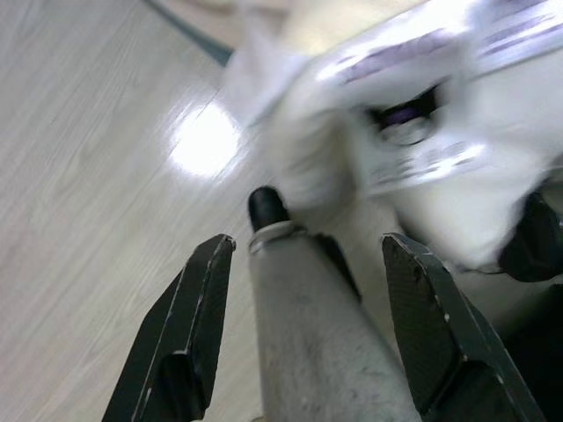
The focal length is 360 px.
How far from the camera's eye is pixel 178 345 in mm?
68

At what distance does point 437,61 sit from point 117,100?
573 millimetres

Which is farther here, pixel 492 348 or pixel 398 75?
pixel 398 75

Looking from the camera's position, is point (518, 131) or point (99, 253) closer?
point (518, 131)

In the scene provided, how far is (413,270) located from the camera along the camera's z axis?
0.09m

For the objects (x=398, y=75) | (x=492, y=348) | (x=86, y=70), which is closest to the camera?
(x=492, y=348)

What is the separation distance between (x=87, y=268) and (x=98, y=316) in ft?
0.29

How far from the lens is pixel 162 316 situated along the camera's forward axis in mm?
74

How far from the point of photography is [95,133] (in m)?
0.60

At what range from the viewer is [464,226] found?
191 mm

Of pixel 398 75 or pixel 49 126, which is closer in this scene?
pixel 398 75

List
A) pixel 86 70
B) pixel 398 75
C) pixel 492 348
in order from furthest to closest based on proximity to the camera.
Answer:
pixel 86 70, pixel 398 75, pixel 492 348

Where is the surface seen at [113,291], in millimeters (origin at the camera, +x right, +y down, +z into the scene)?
(-303, 146, 634)

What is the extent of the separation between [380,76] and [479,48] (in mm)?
39

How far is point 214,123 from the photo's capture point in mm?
600

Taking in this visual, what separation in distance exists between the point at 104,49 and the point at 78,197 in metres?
0.25

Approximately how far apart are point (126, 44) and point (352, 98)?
1.821 ft

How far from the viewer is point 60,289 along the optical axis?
63.1 centimetres

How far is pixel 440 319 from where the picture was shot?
7.5 cm

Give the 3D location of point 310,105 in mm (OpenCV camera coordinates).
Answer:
(13, -50, 173)

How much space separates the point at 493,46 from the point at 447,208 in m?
0.08

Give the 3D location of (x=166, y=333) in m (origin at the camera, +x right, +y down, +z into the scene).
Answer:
(-0.023, 0.025, 0.070)

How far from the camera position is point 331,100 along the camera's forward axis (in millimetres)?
166
